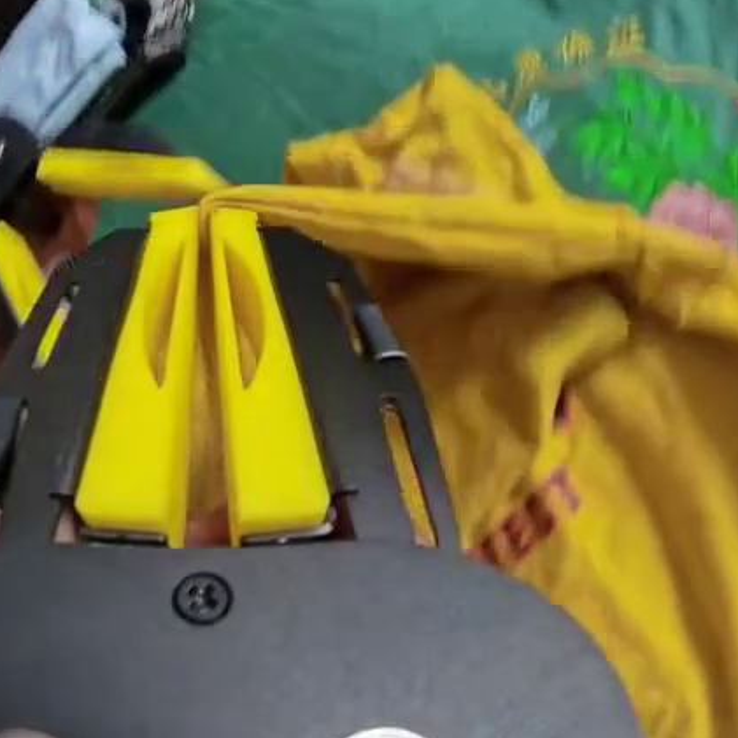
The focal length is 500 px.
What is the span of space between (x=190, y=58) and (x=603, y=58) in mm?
773

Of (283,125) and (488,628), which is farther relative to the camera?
(283,125)

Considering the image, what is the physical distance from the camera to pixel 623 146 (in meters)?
0.378

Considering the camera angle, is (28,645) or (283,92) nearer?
(28,645)

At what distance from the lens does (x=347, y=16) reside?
23.21 inches

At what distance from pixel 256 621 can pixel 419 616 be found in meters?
0.018

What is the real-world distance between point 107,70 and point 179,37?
17.8 centimetres

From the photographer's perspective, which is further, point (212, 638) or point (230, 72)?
point (230, 72)

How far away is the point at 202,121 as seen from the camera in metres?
0.723

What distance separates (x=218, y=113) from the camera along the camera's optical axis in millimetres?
705

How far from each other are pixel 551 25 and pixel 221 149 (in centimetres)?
49.9

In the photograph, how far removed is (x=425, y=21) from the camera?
51.6cm

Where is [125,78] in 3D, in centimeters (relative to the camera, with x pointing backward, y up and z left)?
(-79.1, 57.8, 47.7)

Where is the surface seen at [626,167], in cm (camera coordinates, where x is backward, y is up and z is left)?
(-37.3, 14.7, -22.2)

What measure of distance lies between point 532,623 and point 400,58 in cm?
61.4

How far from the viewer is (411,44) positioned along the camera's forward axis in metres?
0.521

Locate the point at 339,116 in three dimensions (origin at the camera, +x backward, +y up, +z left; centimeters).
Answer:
(-56.0, 30.6, 2.6)

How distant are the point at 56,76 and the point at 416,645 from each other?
3.533 ft

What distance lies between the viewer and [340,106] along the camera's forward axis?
56.2 cm

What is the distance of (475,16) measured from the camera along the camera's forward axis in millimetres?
481

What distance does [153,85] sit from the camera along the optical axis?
0.837m
